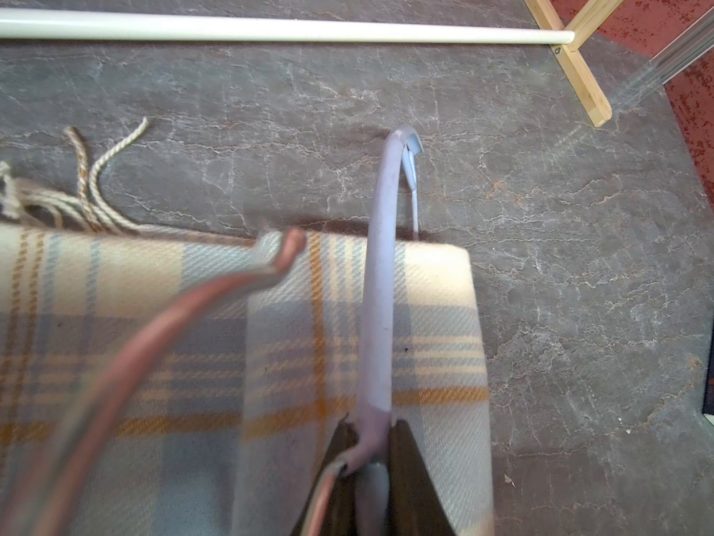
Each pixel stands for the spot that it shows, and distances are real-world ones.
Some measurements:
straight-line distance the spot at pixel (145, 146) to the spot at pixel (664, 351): 0.465 m.
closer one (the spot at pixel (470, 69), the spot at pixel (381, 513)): The spot at pixel (381, 513).
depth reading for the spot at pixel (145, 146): 0.201 m.
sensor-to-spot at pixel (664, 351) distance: 0.277 m.
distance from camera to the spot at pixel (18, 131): 0.183 m.
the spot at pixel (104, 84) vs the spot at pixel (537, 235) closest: The spot at pixel (104, 84).
